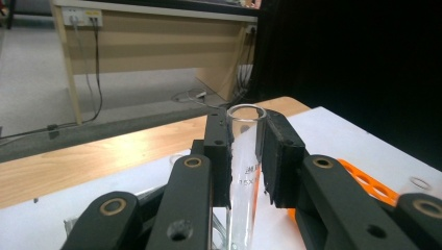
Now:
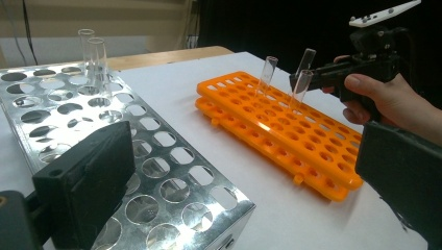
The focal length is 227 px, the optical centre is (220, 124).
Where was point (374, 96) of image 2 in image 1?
out of view
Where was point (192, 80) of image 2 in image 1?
hidden
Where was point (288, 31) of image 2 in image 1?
[356, 68]
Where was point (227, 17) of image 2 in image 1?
[284, 51]
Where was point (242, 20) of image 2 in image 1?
[300, 54]
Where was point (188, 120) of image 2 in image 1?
[280, 235]
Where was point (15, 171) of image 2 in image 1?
out of view
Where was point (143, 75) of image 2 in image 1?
hidden
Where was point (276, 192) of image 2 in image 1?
out of view
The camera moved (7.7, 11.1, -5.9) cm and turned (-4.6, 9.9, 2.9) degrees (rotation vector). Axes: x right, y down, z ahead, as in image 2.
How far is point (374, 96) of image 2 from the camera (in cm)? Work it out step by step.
In image 1: out of view, so can't triangulate
Depth by eye ≈ 29.8 cm
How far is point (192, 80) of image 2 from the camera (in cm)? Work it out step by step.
In image 1: hidden, so can't triangulate
Depth by eye ≈ 44.8 cm
